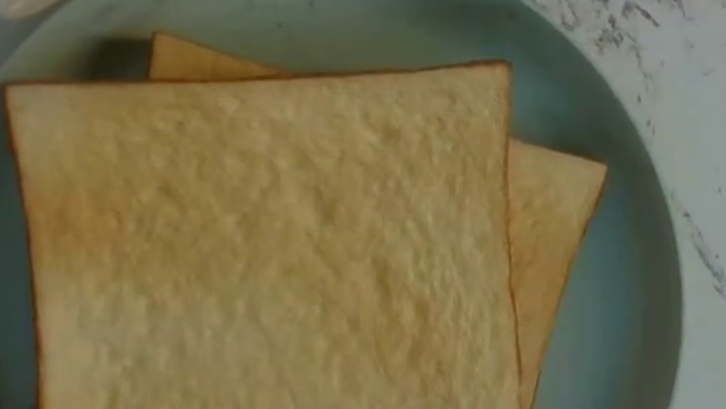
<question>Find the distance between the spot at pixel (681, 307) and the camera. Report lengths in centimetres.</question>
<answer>29.7cm or so.</answer>
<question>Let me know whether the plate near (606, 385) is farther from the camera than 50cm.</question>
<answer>no</answer>
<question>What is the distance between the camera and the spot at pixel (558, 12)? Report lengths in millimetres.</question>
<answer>It's about 339mm away.</answer>
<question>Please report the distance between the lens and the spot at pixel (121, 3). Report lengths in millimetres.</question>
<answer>Estimated at 301mm.</answer>
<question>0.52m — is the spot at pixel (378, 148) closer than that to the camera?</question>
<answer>yes</answer>
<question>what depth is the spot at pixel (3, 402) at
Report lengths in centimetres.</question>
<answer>It's 29.7cm away.</answer>
